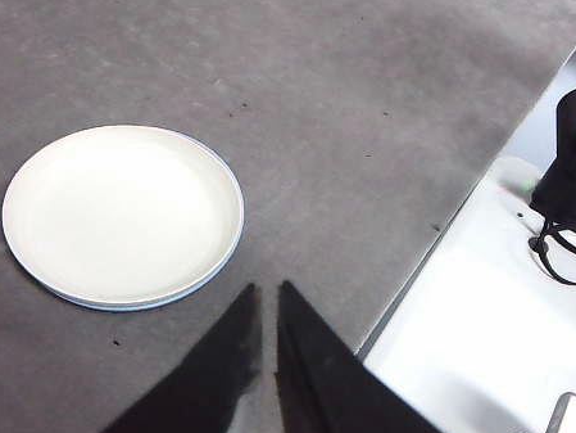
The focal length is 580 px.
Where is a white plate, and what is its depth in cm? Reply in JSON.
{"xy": [121, 215], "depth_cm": 54.3}
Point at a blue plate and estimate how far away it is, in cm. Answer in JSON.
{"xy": [231, 246], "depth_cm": 52.6}
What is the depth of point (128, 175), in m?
0.572
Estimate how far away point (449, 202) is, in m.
0.607
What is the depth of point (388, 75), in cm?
73.1
